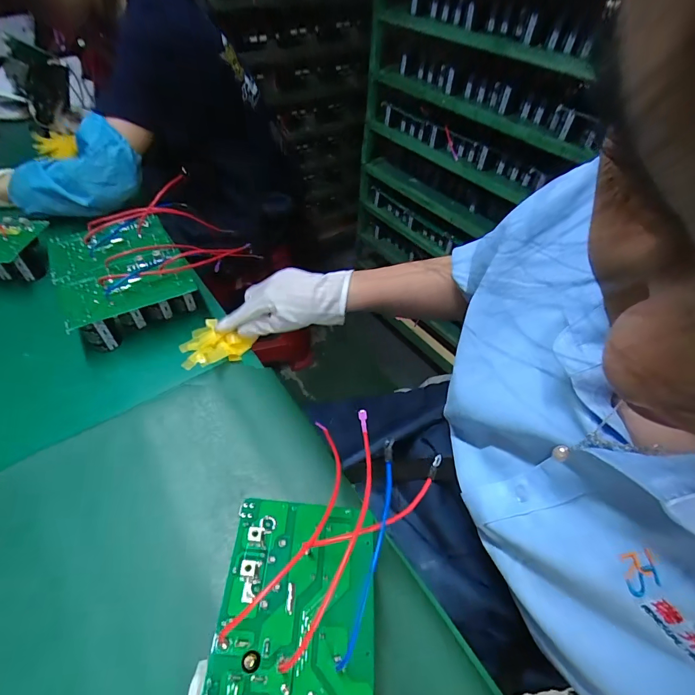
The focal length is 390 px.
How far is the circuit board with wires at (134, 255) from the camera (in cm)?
57.1
